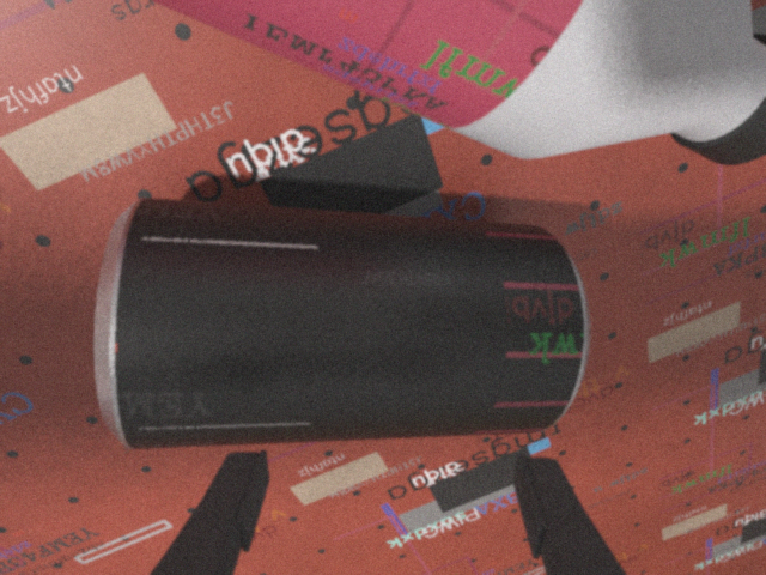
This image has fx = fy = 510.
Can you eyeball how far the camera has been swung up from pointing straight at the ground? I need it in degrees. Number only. 35
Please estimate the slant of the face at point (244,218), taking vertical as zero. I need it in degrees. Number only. 2
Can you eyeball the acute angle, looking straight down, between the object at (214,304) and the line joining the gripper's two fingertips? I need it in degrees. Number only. 9
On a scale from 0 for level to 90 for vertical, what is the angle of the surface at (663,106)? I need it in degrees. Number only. 37
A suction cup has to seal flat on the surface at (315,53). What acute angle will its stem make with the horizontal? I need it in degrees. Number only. 31
